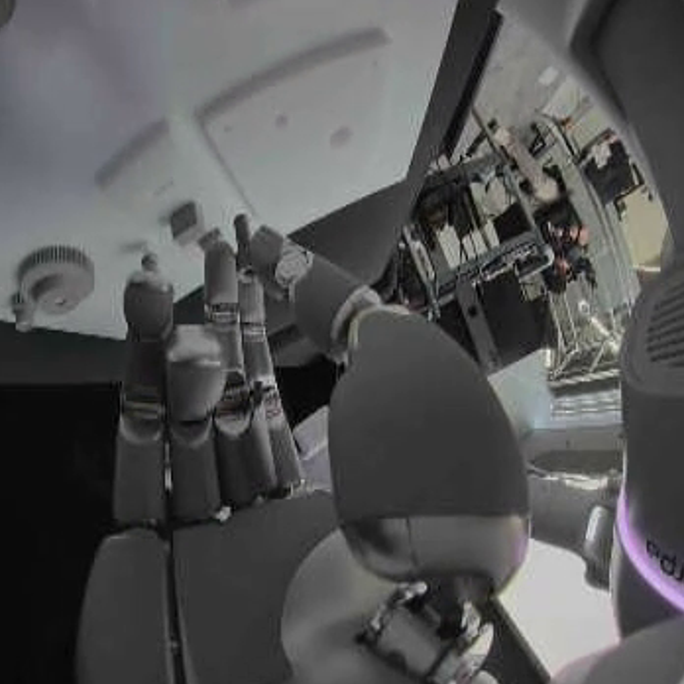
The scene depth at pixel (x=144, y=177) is 12 centimeters.
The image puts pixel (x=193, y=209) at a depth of 15 centimeters.
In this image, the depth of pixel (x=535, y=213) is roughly 196 centimeters.
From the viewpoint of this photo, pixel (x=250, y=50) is 9 centimeters away.
